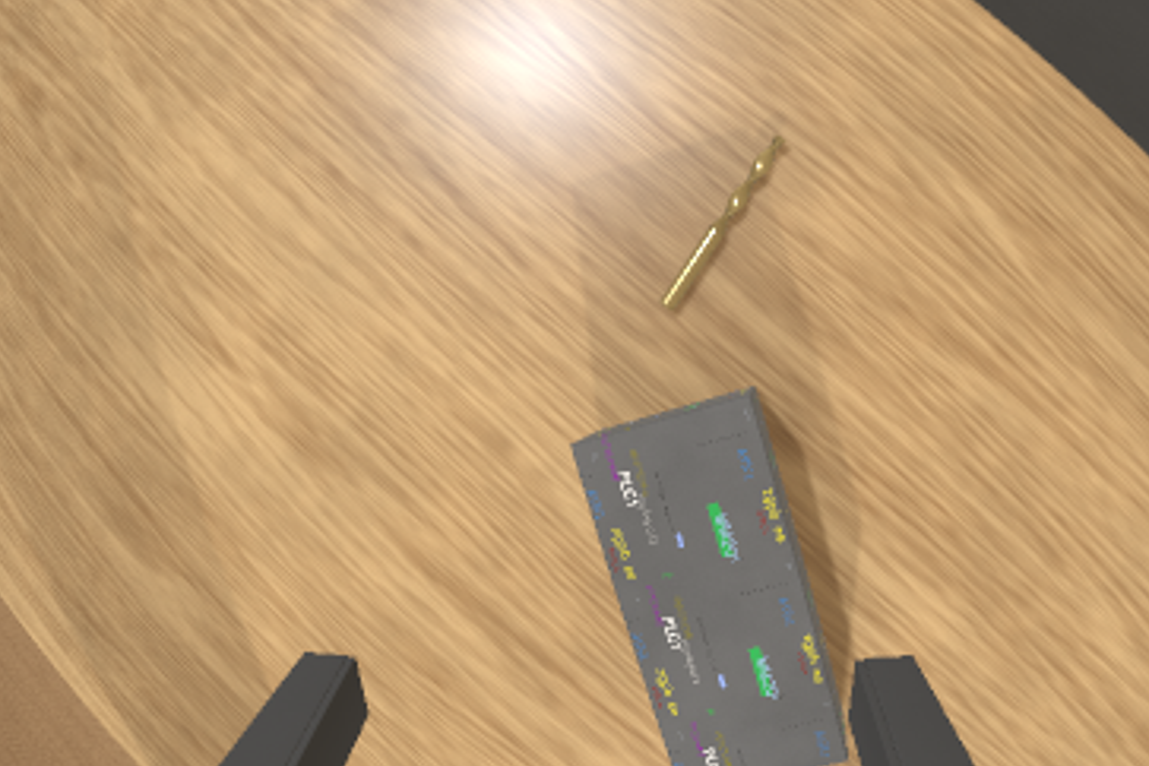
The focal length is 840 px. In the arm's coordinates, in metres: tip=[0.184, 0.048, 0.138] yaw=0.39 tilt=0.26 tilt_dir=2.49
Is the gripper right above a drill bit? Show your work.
Drill bit: at (716, 229)
Where the gripper would land: (714, 477)
Error right in the picture ~ -0.002 m
Error up in the picture ~ 0.094 m
Picture right, in the arm's axes = (cos(yaw), sin(yaw)) = (cos(0.39), sin(0.39)) = (0.925, 0.380)
Picture up, in the arm's axes = (-sin(yaw), cos(yaw)) = (-0.380, 0.925)
Move = error right * picture right + error up * picture up = -0.002 * (0.925, 0.380) + 0.094 * (-0.380, 0.925) = (-0.038, 0.086) m
New position = tip + move = (0.184, 0.048) + (-0.038, 0.086) = (0.146, 0.134) m
Distance to move = sqrt((-0.038)**2 + 0.086**2) = 0.094 m
Lined up (within 0.02 m)? 0.094 >= 0.02, so no
